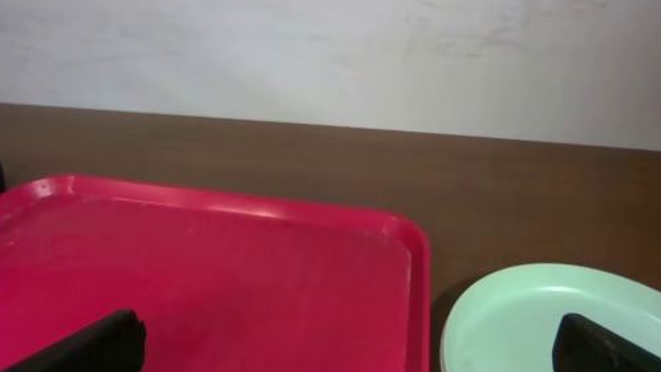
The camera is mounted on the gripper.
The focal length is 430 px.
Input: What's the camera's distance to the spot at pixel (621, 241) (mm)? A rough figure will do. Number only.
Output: 395
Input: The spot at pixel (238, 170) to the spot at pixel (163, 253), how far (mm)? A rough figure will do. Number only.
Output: 153
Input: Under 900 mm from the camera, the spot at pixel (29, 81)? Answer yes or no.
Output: Yes.
